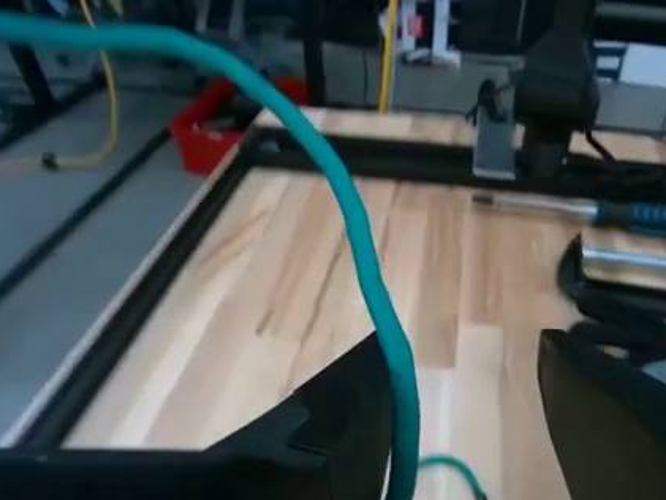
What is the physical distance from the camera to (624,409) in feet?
0.20

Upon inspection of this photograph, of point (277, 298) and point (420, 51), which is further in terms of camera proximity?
point (420, 51)

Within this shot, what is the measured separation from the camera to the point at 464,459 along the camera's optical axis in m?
0.35

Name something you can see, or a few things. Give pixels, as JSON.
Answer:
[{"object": "cord", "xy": [355, 212]}]

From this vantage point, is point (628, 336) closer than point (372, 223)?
Yes

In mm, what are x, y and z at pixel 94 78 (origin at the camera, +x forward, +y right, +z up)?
(3060, -1303, 948)

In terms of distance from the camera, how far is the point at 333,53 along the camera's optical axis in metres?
3.34

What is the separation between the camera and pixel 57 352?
1519 millimetres

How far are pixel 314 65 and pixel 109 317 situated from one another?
2.02m

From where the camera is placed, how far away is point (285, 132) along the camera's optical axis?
0.70m

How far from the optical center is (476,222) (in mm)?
559

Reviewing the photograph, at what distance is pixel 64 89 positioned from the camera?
2958 millimetres

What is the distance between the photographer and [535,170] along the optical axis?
0.58 meters

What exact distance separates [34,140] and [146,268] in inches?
94.61

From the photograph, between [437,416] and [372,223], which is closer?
[437,416]

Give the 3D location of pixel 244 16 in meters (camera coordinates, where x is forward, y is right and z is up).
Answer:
(2.771, -0.447, 1.210)

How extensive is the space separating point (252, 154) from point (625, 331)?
482 millimetres

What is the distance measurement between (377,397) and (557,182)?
1.862 feet
